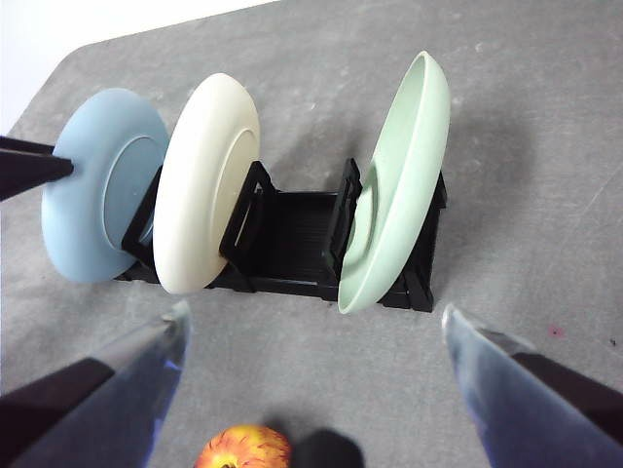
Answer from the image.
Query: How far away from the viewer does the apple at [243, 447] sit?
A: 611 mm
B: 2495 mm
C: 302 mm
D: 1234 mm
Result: C
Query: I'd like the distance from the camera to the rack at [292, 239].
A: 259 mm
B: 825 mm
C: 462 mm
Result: C
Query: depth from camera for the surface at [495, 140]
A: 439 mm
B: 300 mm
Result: A
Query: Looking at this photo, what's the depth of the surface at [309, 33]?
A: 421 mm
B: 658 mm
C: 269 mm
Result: B
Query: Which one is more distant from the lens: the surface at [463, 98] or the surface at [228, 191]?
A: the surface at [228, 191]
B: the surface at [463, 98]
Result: B
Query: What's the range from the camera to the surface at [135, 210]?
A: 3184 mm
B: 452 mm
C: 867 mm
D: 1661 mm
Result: B
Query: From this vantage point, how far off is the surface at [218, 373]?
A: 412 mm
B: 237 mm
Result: A
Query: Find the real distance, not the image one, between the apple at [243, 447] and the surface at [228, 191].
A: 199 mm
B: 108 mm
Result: A
